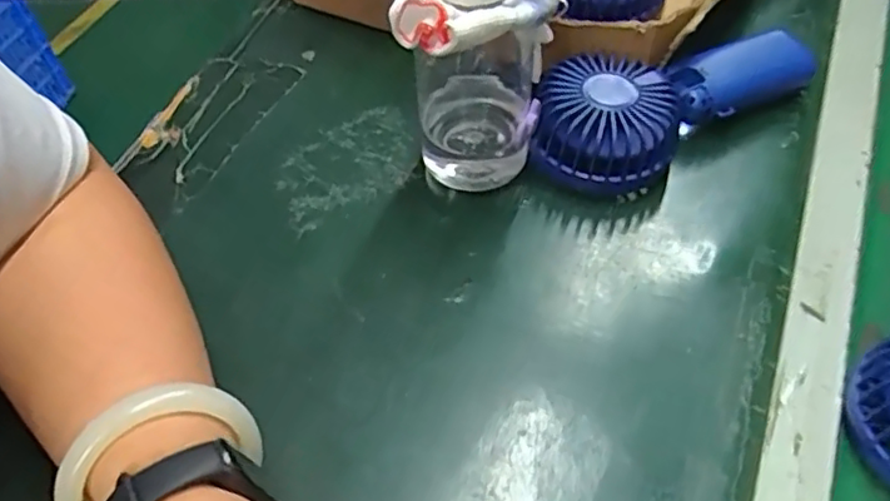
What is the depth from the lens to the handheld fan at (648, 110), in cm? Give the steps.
Edge pixels: (537, 119), (807, 84)
Physical size across the view ≈ 16.8 cm
Apparent size = sqrt((807 - 537)^2 + (119 - 84)^2) = 272 px
Focal length ≈ 720 px
Distance from the camera = focal length * physical size / apparent size = 720 * 16.8 / 272 = 44.5 cm
